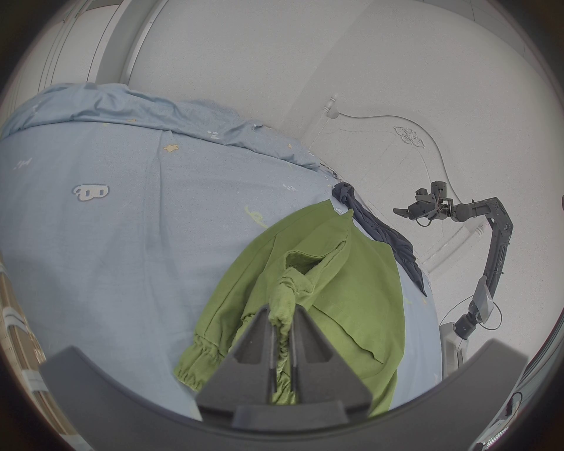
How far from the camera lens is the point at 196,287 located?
0.120 metres

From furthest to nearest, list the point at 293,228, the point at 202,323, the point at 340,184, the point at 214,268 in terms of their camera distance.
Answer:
1. the point at 340,184
2. the point at 293,228
3. the point at 214,268
4. the point at 202,323

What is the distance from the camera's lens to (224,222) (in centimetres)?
19.7

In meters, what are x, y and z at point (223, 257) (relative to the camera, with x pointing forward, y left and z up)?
(0.159, 0.064, -0.034)

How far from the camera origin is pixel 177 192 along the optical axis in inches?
7.32

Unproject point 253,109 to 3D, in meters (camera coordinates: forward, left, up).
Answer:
(1.267, 0.279, 1.147)

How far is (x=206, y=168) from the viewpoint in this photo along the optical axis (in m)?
0.271

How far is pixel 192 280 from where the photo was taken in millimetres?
122

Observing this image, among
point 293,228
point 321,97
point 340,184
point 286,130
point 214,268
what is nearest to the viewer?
point 214,268

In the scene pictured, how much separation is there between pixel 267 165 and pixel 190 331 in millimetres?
464

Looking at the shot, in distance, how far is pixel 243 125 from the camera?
503mm

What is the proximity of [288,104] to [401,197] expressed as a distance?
1452 millimetres

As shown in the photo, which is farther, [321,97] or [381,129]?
[321,97]

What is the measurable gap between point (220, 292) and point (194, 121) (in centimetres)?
48.2

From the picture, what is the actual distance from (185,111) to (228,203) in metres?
0.376

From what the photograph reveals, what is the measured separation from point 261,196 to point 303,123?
141.5 cm

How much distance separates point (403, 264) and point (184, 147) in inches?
32.68

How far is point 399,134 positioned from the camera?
732mm

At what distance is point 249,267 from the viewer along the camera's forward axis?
144 mm

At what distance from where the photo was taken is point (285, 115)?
147.6cm

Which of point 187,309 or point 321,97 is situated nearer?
point 187,309

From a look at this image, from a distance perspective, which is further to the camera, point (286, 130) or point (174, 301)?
point (286, 130)

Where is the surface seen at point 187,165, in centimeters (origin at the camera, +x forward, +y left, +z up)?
(24.4, 17.4, 11.2)
